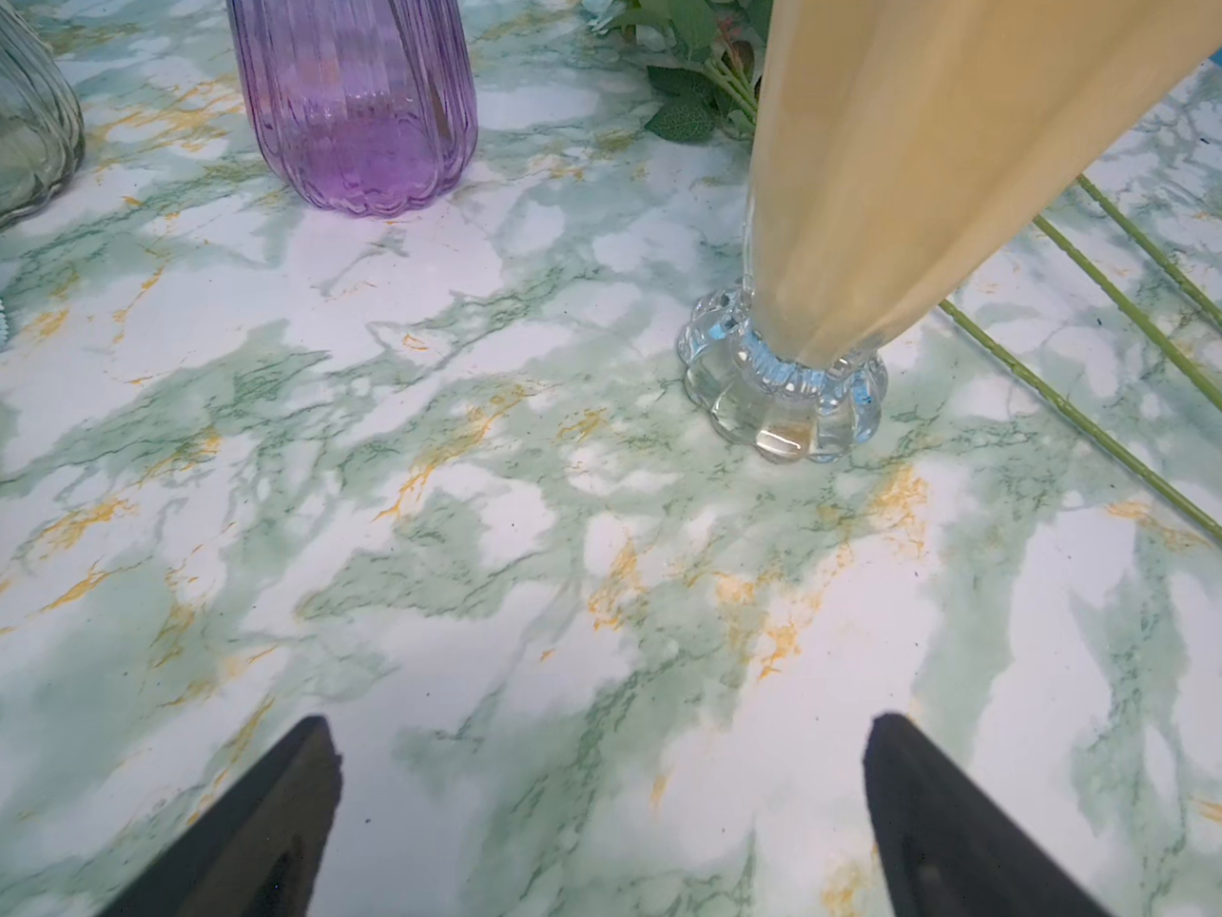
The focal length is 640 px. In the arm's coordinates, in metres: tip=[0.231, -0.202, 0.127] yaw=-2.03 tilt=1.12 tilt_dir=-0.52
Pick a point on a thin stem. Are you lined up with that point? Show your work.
Thin stem: pixel (1196, 515)
Going straight down, the gripper lands at: (542, 826)
Offset right in the picture ≈ 0.268 m
Offset up in the picture ≈ 0.105 m
Picture right, in the arm's axes = (cos(yaw), sin(yaw)) = (cos(-2.03), sin(-2.03)) = (-0.443, -0.896)
Picture up, in the arm's axes = (-sin(yaw), cos(yaw)) = (0.896, -0.443)
Move = offset right × picture right + offset up × picture up = 0.268 × (-0.443, -0.896) + 0.105 × (0.896, -0.443) = (-0.025, -0.287) m
Goal = tip + move = (0.231, -0.202) + (-0.025, -0.287) = (0.206, -0.489) m
Distance to move = √((-0.025)² + (-0.287)²) = 0.288 m
Lined up (within 0.02 m)? 0.288 ≥ 0.02, so no
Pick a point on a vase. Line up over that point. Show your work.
Vase: pixel (353, 59)
Going straight down, the gripper lands at: (542, 826)
Offset right in the picture ≈ -0.096 m
Offset up in the picture ≈ 0.249 m
Picture right, in the arm's axes = (cos(yaw), sin(yaw)) = (cos(-2.03), sin(-2.03)) = (-0.443, -0.896)
Picture up, in the arm's axes = (-sin(yaw), cos(yaw)) = (0.896, -0.443)
Move = offset right × picture right + offset up × picture up = -0.096 × (-0.443, -0.896) + 0.249 × (0.896, -0.443) = (0.266, -0.024) m
Goal = tip + move = (0.231, -0.202) + (0.266, -0.024) = (0.497, -0.226) m
Distance to move = √(0.266² + (-0.024)²) = 0.267 m
Lined up already (within 0.02 m)? 0.267 ≥ 0.02, so no
